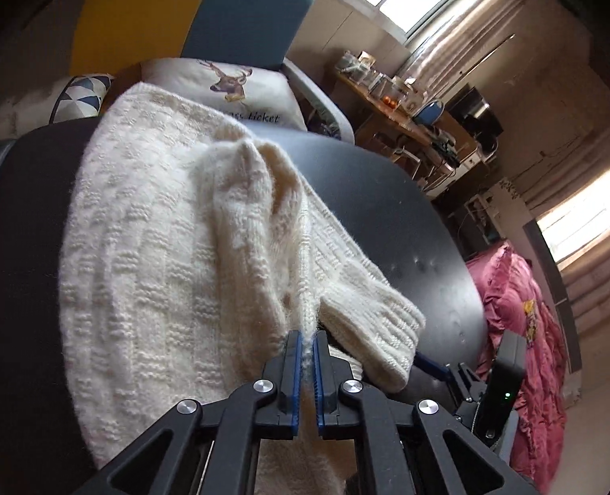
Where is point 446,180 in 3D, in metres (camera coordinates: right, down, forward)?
(1.231, -0.615, 1.851)

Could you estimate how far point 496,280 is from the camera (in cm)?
83.5

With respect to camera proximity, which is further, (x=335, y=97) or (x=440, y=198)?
(x=440, y=198)

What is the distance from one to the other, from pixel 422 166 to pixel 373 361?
177.8 centimetres

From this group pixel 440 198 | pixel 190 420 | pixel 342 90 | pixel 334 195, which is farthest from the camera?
pixel 440 198

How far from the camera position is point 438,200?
2325 millimetres

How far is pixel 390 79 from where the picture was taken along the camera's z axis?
0.964m

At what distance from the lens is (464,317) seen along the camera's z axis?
440 mm

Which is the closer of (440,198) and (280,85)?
(280,85)

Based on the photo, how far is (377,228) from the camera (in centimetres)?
41.3

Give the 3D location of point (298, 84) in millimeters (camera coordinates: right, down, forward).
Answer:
(-22, -578, 730)

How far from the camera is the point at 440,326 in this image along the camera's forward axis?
0.370 meters

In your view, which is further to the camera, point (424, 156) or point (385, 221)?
point (424, 156)

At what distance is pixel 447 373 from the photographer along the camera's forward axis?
0.237 m

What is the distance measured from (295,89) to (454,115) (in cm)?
180.9

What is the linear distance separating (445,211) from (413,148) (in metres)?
1.382

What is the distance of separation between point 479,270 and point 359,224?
891mm

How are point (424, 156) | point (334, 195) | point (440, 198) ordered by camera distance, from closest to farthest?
1. point (334, 195)
2. point (424, 156)
3. point (440, 198)

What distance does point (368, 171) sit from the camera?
519 mm

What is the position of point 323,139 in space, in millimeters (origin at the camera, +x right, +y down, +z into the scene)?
(39, -238, 500)

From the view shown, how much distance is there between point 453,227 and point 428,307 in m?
2.253

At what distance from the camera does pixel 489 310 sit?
716mm

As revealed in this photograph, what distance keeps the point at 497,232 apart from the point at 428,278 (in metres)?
2.280
